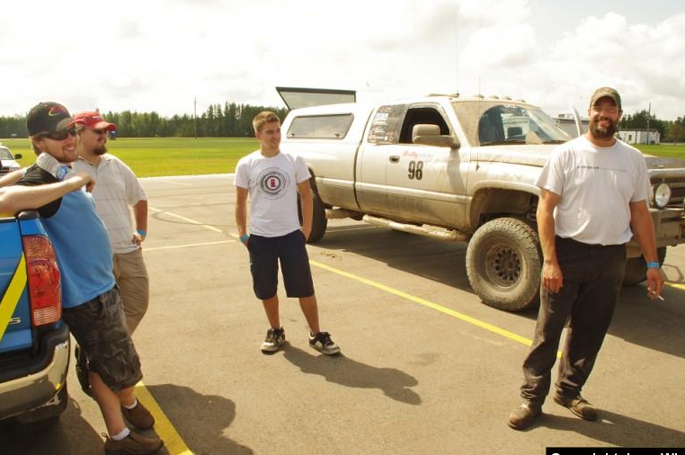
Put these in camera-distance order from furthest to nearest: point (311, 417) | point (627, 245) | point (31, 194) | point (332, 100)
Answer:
point (332, 100) > point (627, 245) > point (311, 417) > point (31, 194)

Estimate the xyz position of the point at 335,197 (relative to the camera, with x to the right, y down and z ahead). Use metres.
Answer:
(-0.10, -0.43, 7.62)

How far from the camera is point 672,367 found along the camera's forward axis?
3.99 m

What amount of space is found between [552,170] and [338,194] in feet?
15.2

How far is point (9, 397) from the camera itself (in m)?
2.24

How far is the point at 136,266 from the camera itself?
3.44m

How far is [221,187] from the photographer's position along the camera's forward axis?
1813 cm

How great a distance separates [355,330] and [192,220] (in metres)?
6.79

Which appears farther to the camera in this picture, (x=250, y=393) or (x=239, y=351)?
(x=239, y=351)

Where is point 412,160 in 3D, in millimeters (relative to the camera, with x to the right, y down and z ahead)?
(814, -784, 6311)

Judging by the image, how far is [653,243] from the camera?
3112 millimetres

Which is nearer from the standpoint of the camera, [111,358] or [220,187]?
[111,358]

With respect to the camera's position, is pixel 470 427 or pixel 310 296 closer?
pixel 470 427

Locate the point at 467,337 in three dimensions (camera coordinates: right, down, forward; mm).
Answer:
(1045, 926, 4528)

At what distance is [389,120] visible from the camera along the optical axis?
691 centimetres

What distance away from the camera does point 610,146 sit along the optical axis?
3032 mm

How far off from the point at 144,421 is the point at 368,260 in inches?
178

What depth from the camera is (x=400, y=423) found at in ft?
10.4

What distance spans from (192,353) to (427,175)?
3263 millimetres

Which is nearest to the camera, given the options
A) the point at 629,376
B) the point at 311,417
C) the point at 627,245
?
the point at 311,417

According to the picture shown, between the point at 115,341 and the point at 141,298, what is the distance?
0.82 metres

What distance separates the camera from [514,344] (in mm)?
4368

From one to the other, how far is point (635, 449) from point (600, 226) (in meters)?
1.23
